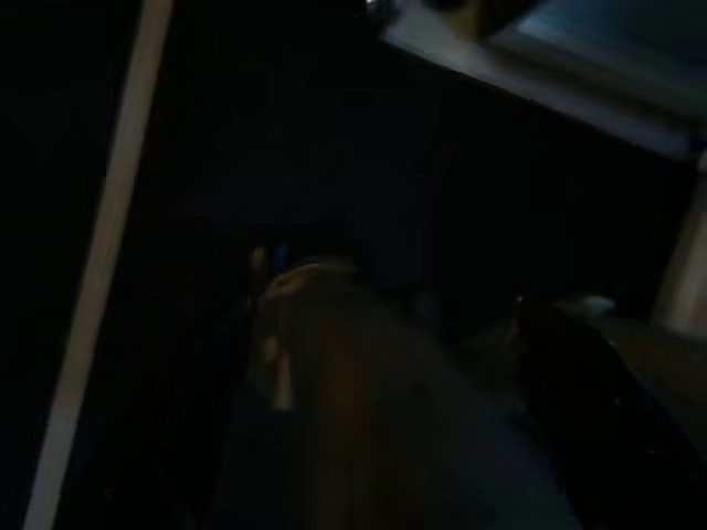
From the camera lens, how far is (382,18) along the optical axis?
63.6cm

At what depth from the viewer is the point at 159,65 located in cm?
57.6

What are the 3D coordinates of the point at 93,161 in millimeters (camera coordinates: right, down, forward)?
(-339, -131, 564)

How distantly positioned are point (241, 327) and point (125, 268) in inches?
22.28

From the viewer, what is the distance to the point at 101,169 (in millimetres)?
567

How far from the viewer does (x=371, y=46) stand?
65.2 cm

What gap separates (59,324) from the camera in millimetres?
572

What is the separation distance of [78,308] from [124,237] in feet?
0.35

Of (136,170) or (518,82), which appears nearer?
(136,170)

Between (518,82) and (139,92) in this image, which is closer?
(139,92)

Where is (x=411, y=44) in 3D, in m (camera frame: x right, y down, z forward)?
(0.079, -0.332, 0.671)

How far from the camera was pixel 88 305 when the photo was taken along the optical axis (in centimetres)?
57.7

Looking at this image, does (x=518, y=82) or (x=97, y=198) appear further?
(x=518, y=82)

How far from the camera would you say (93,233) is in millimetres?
572

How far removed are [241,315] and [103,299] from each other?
0.57 metres

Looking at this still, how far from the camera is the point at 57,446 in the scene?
0.58m

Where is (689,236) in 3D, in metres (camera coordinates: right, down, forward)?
(0.569, -0.048, 0.763)

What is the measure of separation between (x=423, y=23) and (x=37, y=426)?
0.78m

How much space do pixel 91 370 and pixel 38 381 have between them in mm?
64

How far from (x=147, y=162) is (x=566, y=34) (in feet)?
2.03

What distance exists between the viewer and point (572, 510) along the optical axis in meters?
0.07
